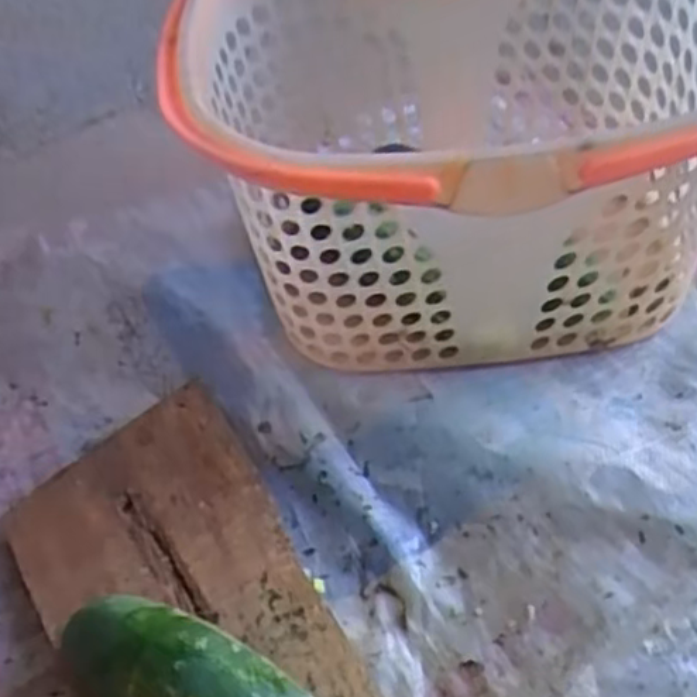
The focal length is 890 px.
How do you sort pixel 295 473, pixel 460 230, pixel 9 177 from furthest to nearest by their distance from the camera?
pixel 9 177, pixel 295 473, pixel 460 230

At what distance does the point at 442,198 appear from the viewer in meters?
0.528

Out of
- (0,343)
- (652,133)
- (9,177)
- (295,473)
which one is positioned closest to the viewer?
(652,133)

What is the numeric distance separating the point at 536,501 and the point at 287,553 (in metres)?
0.166

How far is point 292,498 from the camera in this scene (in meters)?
0.631

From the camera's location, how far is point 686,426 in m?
0.614

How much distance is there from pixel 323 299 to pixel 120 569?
0.745 feet

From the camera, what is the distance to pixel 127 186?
89.1 cm

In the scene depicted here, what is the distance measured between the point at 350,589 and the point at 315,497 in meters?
0.073

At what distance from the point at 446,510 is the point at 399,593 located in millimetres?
65

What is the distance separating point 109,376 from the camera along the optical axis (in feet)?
2.390

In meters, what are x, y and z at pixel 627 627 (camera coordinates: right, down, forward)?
(0.161, 0.161, 0.506)

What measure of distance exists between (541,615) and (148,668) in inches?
9.05

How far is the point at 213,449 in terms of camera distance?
2.072ft

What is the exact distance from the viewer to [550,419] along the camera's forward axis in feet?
2.080

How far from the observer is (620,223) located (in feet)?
1.888

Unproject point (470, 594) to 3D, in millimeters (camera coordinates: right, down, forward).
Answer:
(77, 156, 560)

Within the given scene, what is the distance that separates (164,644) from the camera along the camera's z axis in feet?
1.550

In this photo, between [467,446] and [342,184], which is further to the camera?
[467,446]

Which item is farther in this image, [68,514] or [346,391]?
[346,391]

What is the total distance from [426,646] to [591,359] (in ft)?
0.872

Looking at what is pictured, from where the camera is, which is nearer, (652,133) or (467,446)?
(652,133)

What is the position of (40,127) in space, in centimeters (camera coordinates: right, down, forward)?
(-32.5, -23.3, 96.6)
